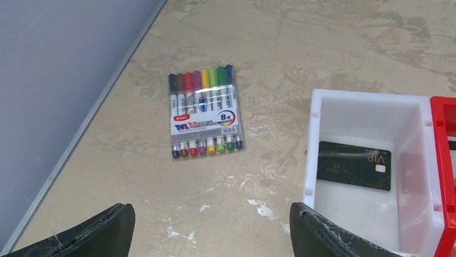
| tool tip to the black card along axis | 16.4 cm. |
| the white bin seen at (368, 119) range from camera | 35.7 cm. |
| the black card left/right of gripper | Right. |
